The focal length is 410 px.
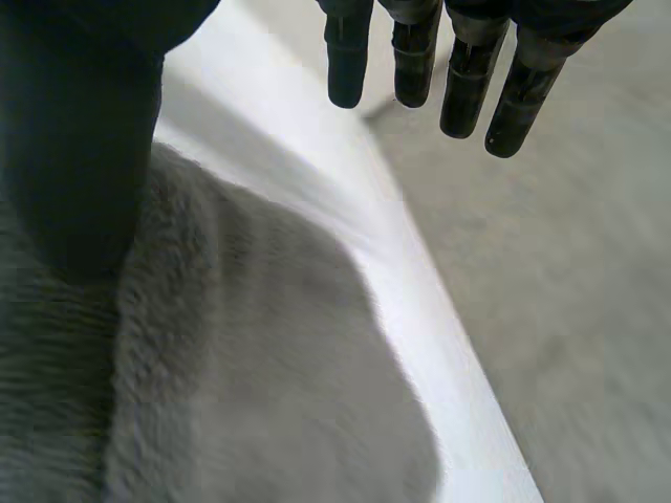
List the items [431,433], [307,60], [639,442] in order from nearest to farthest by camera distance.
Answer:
[431,433]
[639,442]
[307,60]

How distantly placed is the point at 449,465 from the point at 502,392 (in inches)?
11.45

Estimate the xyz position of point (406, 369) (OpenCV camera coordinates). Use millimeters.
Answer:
(72, 118, 401)

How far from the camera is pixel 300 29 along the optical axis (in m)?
0.703

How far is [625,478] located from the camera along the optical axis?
20.08 inches

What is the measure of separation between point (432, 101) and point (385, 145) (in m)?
0.129

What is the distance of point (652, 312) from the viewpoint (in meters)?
0.540

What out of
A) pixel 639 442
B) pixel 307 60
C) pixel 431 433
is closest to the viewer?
pixel 431 433

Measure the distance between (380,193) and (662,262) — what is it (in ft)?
1.332

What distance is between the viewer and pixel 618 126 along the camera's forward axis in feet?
2.058

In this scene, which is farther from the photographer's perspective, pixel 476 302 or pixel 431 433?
pixel 476 302

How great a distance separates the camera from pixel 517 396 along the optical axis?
60.4cm

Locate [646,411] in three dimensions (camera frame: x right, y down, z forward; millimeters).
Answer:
(397, 206, 516)

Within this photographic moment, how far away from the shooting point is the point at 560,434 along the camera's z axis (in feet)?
1.841

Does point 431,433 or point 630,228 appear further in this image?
point 630,228

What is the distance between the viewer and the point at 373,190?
674 millimetres

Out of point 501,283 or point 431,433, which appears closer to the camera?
point 431,433

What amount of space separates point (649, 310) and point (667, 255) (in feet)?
0.259

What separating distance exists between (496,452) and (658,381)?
229 mm

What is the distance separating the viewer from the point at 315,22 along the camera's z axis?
70.6 cm

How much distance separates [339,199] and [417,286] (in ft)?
0.585

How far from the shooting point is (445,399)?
1.469 feet

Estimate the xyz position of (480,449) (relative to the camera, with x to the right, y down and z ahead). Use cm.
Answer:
(16.6, 22.4, 45.7)
